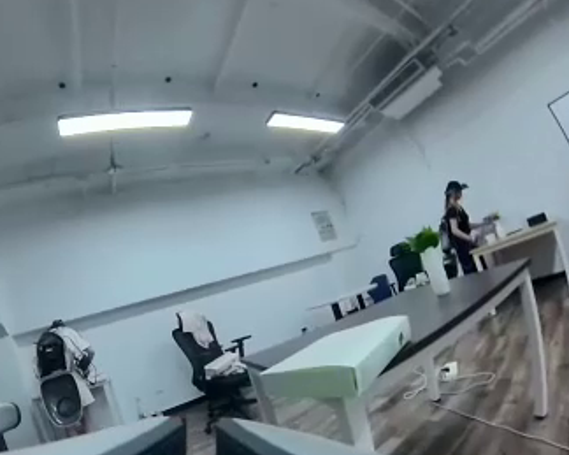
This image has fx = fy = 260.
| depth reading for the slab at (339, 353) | 55 cm |
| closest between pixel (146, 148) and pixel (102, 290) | pixel (102, 290) |
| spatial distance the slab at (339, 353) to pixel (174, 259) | 325 cm |
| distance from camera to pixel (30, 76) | 166 cm |
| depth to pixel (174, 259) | 338 cm |
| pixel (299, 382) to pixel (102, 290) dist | 315 cm |
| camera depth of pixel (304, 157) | 491 cm |
